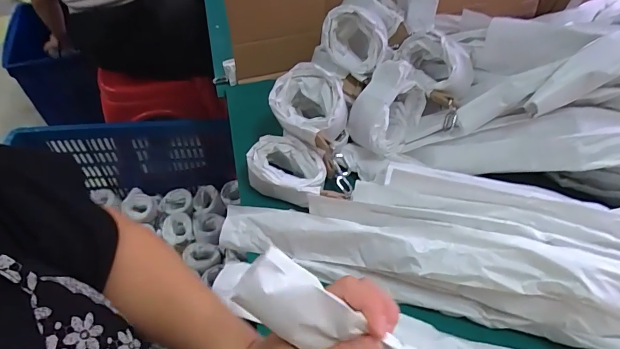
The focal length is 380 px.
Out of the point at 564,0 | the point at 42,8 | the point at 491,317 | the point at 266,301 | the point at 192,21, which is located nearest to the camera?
the point at 266,301

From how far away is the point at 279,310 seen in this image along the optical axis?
239 millimetres

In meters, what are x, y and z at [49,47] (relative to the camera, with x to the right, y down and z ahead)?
(-1.071, -0.520, 1.486)

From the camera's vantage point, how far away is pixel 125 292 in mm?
318

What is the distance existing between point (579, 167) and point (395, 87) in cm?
22.5

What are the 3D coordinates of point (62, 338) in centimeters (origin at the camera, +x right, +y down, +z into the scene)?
(-14.2, 9.3, 21.6)

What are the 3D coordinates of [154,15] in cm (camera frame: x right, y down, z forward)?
(-43.5, -44.4, 102.2)

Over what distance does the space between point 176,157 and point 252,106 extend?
59.3cm

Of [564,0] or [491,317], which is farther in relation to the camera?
[564,0]

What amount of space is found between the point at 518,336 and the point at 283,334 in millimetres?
302

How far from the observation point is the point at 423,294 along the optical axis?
1.445 ft

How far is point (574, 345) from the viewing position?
1.354ft

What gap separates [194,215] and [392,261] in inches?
37.11

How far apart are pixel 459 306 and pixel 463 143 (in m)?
0.200

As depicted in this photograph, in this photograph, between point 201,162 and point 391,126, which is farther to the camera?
point 201,162

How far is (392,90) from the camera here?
0.499 meters

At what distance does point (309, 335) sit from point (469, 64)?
0.435 meters

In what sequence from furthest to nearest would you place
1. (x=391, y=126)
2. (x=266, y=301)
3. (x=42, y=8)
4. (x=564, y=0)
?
(x=42, y=8), (x=564, y=0), (x=391, y=126), (x=266, y=301)

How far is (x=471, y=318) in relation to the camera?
0.439 meters

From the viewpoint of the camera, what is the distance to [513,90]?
0.467 metres

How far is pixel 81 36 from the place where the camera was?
3.860ft

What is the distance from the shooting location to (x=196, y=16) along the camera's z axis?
1.028 metres

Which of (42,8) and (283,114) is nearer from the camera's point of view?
(283,114)
